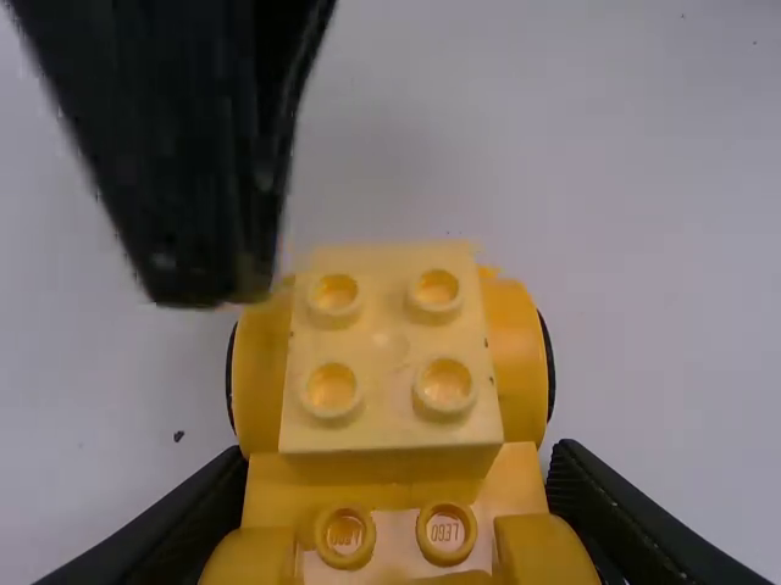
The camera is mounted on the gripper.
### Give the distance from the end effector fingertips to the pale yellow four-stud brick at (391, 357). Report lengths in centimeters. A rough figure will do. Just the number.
3

